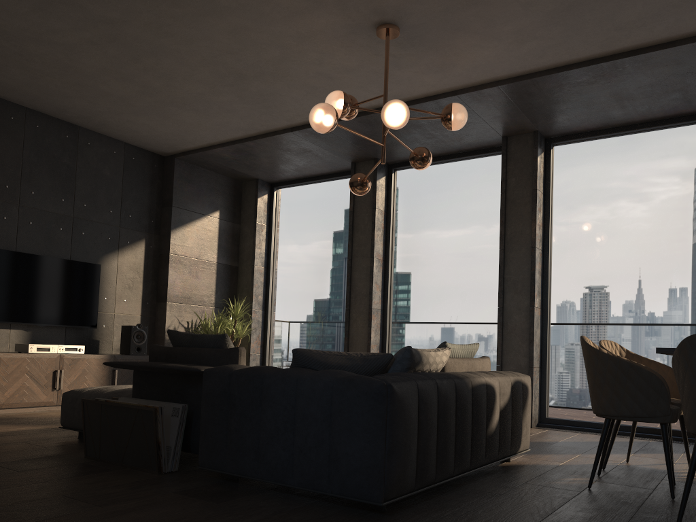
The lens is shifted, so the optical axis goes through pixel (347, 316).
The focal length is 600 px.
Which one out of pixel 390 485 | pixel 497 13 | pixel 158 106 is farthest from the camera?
pixel 158 106

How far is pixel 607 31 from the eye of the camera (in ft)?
14.2

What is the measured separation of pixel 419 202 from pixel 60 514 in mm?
5599

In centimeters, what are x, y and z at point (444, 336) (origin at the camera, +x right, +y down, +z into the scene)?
(110, 24, 686)

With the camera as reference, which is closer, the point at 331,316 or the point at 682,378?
the point at 682,378

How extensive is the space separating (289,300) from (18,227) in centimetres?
337

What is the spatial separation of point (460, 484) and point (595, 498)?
0.67m

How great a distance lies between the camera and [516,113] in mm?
5700

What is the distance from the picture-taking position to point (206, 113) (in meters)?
6.14

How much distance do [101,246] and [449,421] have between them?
5.30m

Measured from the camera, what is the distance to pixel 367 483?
248 cm

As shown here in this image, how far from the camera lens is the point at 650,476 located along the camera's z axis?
3.68 m

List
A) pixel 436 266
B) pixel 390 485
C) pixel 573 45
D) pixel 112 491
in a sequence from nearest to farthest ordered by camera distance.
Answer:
1. pixel 390 485
2. pixel 112 491
3. pixel 573 45
4. pixel 436 266

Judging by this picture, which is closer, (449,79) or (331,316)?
(449,79)

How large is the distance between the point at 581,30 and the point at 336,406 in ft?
11.3

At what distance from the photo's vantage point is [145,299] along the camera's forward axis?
7349 millimetres

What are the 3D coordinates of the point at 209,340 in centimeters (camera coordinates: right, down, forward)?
(-80, 14, 348)

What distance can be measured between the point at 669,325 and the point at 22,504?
5378 mm

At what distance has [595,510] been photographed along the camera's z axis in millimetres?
2790

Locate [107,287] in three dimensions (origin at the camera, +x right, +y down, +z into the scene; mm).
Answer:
(-2774, -332, 6910)

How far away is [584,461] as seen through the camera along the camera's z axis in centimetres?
412

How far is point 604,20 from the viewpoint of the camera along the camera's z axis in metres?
4.17

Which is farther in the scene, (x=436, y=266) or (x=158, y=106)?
(x=436, y=266)
